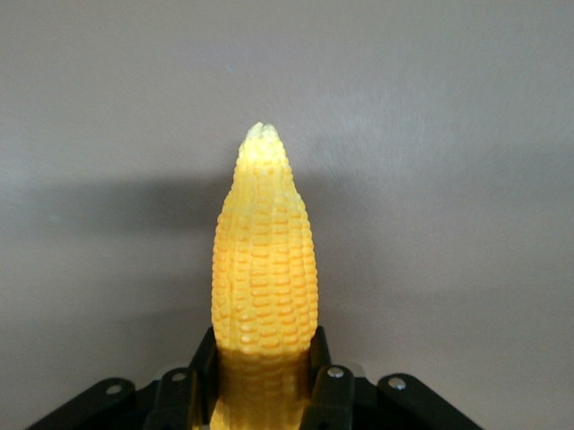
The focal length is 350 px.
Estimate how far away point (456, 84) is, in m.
0.17
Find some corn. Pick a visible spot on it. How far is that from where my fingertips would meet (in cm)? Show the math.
Where the fingertips would meet: pixel (266, 342), depth ~ 16.4 cm
Corn: pixel (264, 291), depth ~ 13.0 cm
Ahead = object depth - fingertip depth = 13.0 - 16.4 = -3.4 cm
Right of the fingertips ~ 0.1 cm
Down from the fingertips ~ -3.2 cm
Total distance = sqrt(ahead**2 + right**2 + down**2) = sqrt((-3.4)**2 + 0.1**2 + (-3.2)**2) = 4.7 cm
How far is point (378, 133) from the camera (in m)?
0.17
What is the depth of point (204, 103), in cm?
16.7
